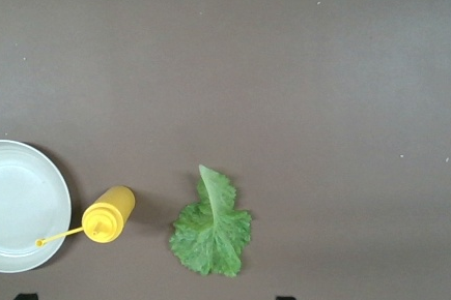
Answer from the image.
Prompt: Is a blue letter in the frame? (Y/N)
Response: N

